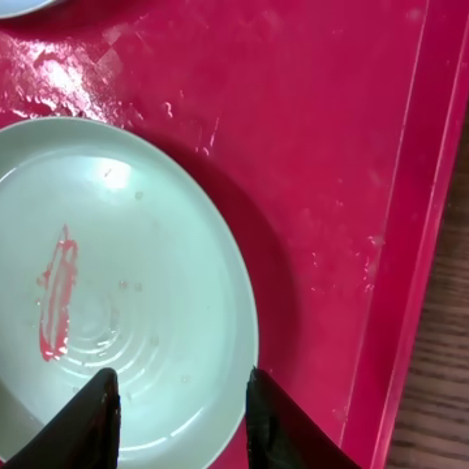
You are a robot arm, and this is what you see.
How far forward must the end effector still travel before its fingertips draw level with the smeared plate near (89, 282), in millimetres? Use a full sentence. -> Measured along the approach axis, the fingertips are short of the smeared plate near (89, 282) by 111 mm.
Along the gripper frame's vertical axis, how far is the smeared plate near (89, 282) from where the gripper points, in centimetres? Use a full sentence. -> The gripper's vertical error to the smeared plate near (89, 282), expressed in its own frame, is 4 cm down.
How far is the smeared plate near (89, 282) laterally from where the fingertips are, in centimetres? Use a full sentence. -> Compared with the fingertips, the smeared plate near (89, 282) sits off to the side by 5 cm to the left.
